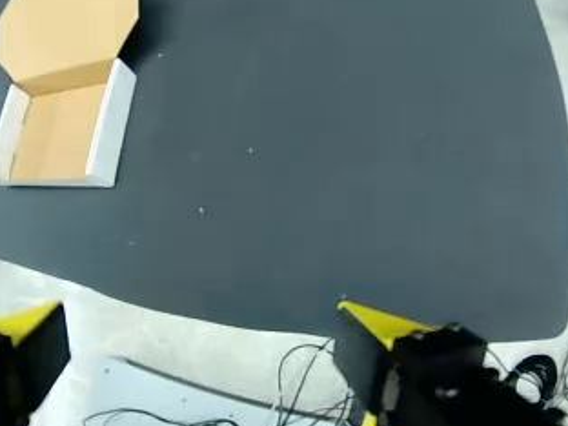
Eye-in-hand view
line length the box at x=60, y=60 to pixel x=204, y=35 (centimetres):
18.6
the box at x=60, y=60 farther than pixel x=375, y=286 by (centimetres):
6.7
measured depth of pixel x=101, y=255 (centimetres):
37.2
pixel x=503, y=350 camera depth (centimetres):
92.6
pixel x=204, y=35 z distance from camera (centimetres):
39.9
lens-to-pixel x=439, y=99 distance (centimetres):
33.1
